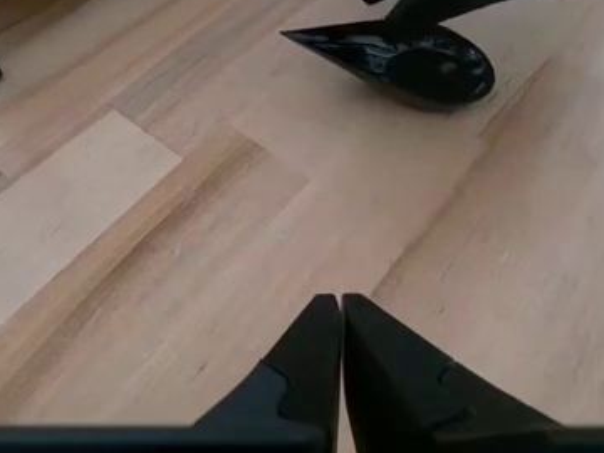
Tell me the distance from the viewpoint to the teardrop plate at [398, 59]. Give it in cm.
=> 23.3 centimetres.
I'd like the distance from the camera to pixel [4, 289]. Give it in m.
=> 0.192 metres.
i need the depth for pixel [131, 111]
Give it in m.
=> 0.235 metres.
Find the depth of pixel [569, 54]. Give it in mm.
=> 274 millimetres.
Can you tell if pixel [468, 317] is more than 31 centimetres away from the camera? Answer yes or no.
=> No.
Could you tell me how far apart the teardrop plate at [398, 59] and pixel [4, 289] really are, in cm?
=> 18.0 centimetres.
